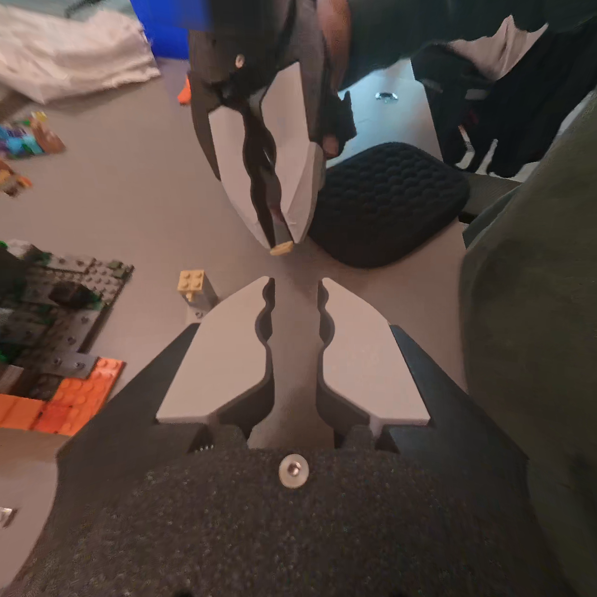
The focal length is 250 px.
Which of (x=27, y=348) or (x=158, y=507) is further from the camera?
(x=27, y=348)

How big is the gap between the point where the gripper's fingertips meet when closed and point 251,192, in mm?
65

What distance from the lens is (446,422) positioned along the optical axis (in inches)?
2.46

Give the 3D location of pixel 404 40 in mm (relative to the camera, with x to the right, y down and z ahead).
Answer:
(95, -229, 222)

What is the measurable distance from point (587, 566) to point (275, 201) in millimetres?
265

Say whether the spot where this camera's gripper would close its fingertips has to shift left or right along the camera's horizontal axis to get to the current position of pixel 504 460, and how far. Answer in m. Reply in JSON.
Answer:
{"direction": "right", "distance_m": 0.047}

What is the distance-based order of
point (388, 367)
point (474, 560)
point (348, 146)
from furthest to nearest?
point (348, 146) → point (388, 367) → point (474, 560)

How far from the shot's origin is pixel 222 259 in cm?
22.8

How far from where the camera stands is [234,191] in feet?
0.533

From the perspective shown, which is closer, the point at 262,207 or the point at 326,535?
the point at 326,535

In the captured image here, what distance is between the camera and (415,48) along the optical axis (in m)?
0.235

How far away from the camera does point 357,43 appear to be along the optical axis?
20.8cm

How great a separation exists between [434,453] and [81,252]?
0.968 feet

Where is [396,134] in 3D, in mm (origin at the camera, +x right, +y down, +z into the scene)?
(132, -221, 338)

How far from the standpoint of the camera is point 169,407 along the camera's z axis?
0.209 feet

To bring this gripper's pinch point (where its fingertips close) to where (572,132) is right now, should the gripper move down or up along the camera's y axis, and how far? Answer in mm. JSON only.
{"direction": "up", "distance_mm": 86}

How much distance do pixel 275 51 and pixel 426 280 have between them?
7.61 inches

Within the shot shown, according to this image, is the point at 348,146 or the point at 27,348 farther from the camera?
the point at 348,146

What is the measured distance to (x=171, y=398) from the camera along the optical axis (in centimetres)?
6.6

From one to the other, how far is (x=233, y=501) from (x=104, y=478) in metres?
0.028

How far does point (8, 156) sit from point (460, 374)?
518mm

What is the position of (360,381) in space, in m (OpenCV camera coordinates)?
(0.018, 0.024, 0.072)

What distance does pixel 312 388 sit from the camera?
175mm

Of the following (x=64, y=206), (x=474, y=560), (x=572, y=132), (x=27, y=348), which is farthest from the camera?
(x=64, y=206)

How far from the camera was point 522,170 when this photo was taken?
1400mm

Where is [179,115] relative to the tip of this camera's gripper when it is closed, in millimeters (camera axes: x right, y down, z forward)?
(-163, -245, 204)

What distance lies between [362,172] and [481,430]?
263 mm
